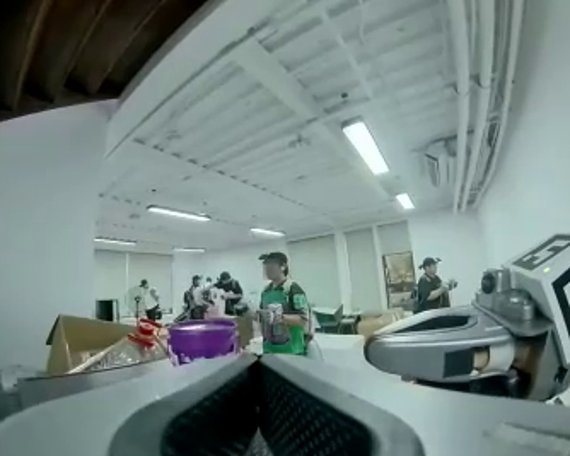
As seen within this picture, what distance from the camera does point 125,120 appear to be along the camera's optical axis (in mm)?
1683

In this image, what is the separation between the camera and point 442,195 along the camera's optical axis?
4.40 m

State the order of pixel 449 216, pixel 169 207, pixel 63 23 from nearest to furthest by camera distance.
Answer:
pixel 63 23 → pixel 169 207 → pixel 449 216

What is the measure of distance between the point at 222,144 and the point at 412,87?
193.0 centimetres

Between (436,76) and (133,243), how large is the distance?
5347 millimetres

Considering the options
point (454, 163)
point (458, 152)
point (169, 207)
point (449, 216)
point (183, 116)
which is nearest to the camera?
point (183, 116)

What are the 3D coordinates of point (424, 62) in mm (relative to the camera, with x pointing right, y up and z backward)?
(1117, 1287, -1732)

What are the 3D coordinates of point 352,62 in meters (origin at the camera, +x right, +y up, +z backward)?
(0.433, 1.014, -1.428)

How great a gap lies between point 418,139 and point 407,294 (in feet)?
10.78

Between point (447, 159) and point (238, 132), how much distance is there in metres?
2.58

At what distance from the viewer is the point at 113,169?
2.77m

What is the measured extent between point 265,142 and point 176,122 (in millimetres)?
945

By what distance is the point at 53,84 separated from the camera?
103.7 cm

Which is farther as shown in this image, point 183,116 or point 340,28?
point 183,116

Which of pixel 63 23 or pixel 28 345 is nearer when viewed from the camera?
pixel 63 23

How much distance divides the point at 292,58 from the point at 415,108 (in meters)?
1.37

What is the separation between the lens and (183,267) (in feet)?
17.75

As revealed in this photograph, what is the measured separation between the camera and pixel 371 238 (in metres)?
5.43

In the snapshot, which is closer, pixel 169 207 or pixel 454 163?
pixel 454 163

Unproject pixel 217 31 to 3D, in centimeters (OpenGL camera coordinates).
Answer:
(-32.7, 103.3, -112.8)

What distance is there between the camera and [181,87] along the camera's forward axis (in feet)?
4.88

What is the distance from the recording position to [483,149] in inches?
111.63

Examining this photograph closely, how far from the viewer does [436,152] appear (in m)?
2.99
